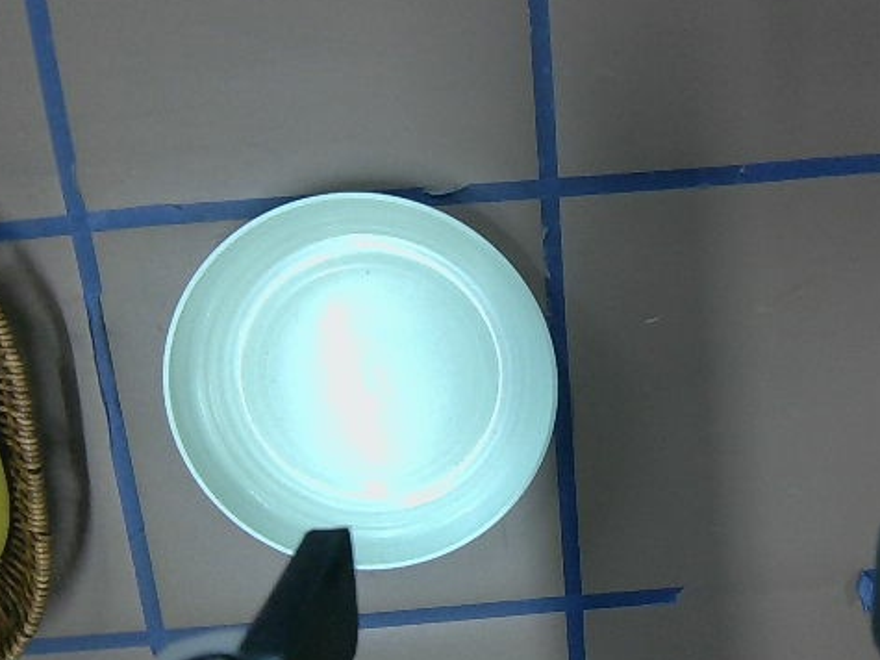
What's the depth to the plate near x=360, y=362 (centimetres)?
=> Around 45.4 centimeters.
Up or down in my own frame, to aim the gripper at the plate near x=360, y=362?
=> Down.
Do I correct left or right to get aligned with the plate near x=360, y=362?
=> Left.
